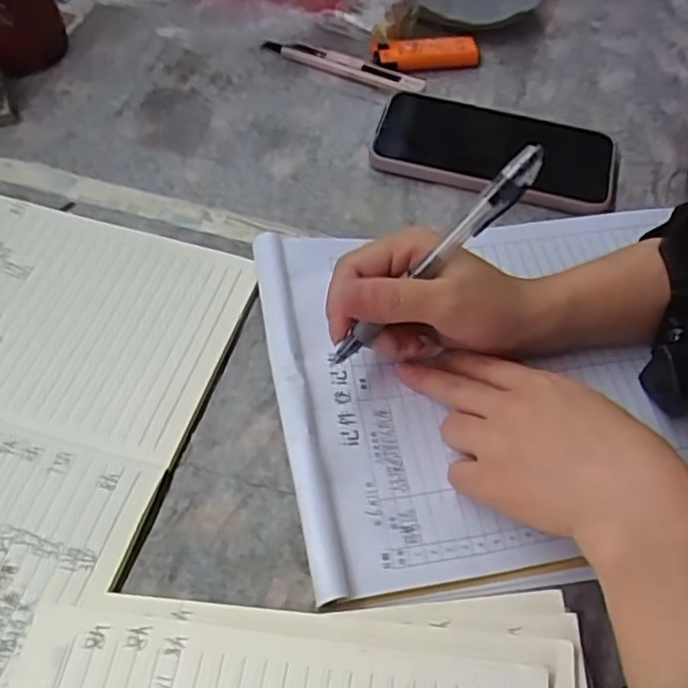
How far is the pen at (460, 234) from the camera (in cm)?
31.2
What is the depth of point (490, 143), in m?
0.44
